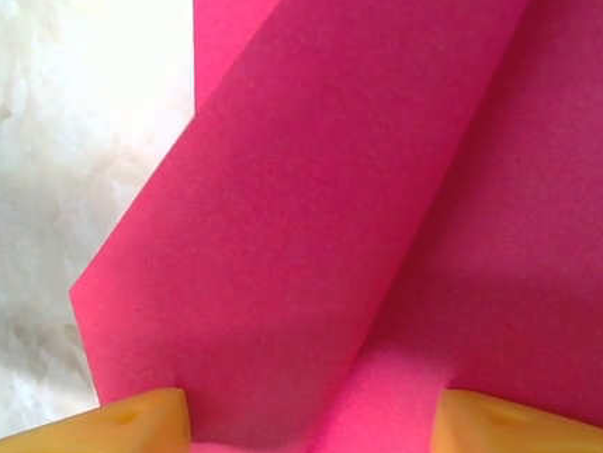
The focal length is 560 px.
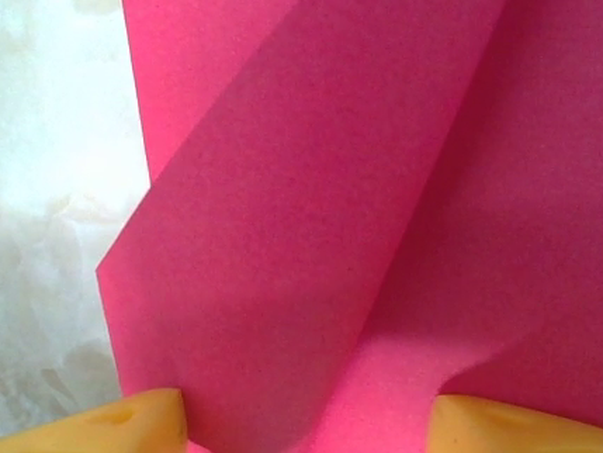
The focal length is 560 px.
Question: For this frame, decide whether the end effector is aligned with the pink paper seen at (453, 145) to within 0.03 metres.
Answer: No.

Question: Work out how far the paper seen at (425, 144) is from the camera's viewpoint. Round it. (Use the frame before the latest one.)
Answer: Roughly 0.08 metres.

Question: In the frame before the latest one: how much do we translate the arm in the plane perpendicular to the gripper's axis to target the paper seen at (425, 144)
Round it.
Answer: Right 0.02 metres and up 0.04 metres.

